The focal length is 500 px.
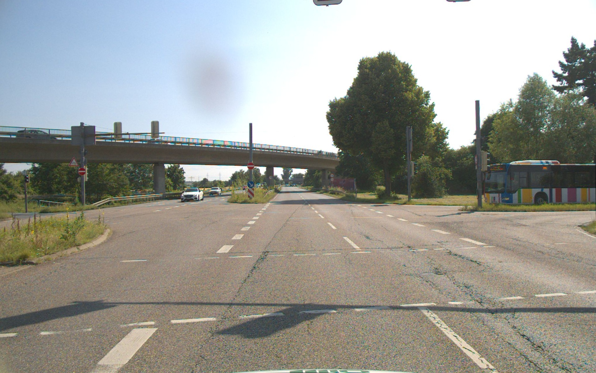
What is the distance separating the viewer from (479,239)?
14181mm

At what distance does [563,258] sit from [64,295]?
949cm

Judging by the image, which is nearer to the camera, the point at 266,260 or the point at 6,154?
the point at 266,260

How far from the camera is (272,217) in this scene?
969 inches

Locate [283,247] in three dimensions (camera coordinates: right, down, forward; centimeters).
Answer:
(-47, 150, 1224)

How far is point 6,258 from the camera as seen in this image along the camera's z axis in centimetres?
954

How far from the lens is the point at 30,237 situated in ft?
39.3

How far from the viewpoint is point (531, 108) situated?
45.6 m

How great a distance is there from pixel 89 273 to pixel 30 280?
91cm

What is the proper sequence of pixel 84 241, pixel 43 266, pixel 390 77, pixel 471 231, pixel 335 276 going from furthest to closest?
pixel 390 77 > pixel 471 231 > pixel 84 241 > pixel 43 266 > pixel 335 276

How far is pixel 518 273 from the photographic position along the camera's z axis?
878 centimetres

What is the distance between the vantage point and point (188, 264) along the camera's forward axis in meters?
9.74

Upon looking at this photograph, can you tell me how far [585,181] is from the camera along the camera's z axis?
36.7m

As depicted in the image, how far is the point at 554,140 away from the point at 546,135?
224cm

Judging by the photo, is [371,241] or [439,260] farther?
[371,241]

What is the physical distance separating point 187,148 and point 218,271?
205 feet

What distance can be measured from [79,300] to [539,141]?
1806 inches

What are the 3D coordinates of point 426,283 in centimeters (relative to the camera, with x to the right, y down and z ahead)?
(194, 150, 790)

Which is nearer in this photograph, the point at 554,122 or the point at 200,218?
the point at 200,218

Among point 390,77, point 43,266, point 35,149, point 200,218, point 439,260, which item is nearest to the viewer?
point 43,266

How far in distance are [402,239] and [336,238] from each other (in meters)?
1.90

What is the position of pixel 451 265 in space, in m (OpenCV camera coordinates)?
(2.88, 1.50, 9.70)

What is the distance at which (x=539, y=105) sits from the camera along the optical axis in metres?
46.9
